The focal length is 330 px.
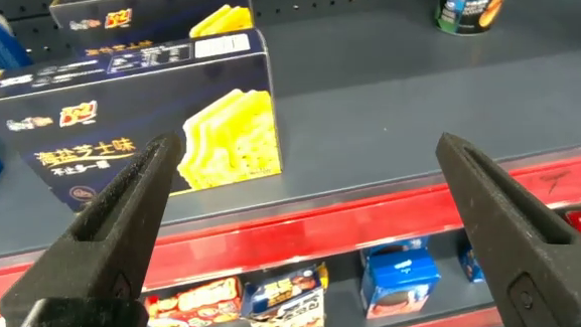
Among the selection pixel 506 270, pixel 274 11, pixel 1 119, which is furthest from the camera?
pixel 274 11

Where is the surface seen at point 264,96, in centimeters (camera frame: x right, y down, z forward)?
(-1.5, -3.9, 19.1)

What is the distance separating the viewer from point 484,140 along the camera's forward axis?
0.824ft

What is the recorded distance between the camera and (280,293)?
17.97 inches

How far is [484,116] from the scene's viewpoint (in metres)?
0.273

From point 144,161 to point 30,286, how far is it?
0.045m

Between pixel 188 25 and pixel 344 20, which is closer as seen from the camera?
pixel 188 25

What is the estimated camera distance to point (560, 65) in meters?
0.328

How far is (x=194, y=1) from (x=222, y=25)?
0.028 meters

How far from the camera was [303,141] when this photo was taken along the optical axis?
25.9 centimetres

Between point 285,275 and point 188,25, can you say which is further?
point 285,275

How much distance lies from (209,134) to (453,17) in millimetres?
318

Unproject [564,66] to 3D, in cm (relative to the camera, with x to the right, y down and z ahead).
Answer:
(26.8, -9.5, 32.7)

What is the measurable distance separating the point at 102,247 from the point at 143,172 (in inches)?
1.15

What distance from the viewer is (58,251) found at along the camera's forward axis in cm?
7.2

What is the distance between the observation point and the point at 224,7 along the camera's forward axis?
269 mm

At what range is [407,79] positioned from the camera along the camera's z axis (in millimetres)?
315

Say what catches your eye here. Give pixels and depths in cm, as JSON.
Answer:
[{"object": "dark blue box", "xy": [162, 117], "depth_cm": 19.0}]
